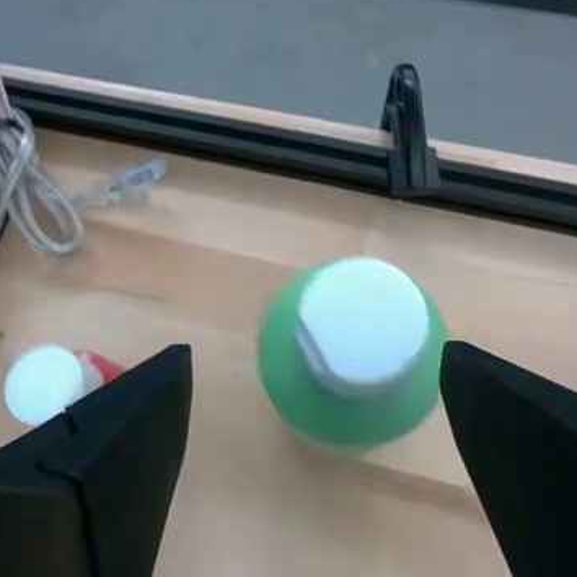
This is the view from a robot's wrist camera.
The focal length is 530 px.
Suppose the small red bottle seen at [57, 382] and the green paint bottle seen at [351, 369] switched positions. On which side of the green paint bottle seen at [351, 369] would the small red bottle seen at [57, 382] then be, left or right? Right
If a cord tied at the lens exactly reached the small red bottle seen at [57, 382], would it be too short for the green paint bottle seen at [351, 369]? No
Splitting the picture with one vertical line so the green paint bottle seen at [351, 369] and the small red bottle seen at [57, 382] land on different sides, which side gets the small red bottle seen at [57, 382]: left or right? Left
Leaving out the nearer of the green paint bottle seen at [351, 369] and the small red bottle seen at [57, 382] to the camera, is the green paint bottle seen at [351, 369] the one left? No
